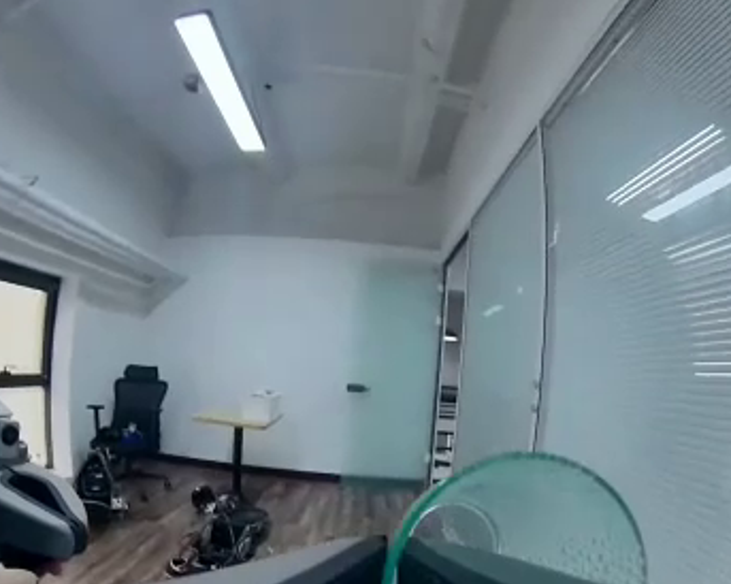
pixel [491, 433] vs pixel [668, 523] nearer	Pixel [668, 523]
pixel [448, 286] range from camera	11.1 feet
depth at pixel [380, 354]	10.6 feet
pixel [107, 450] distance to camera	6.9 feet
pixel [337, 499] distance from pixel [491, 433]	5.9 feet
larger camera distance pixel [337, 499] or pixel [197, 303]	Pixel [197, 303]
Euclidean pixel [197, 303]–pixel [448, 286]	8.9 feet
